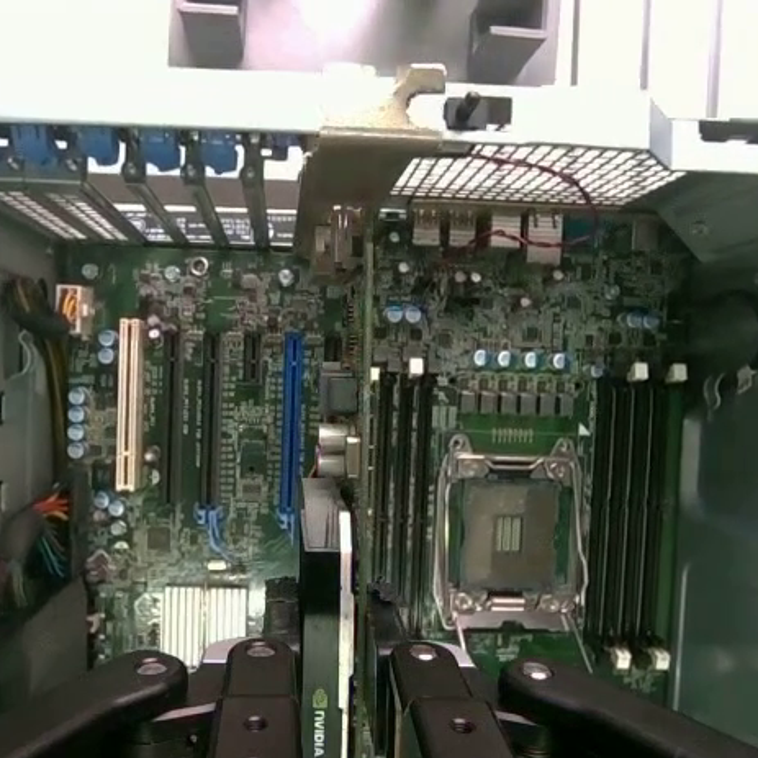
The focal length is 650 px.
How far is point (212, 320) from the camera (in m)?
0.332
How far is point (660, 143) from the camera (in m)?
0.191
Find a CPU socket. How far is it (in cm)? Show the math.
Location: (506, 544)
Opposite edges: (509, 622), (512, 455)
Span in pixels = √((512 - 509)² + (622 - 455)²) = 167 px
True span ≈ 8.6 cm
Depth = focal length · true span / span in pixels = 650 · 8.6 / 167 = 33.5 cm
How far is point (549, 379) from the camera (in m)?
0.336
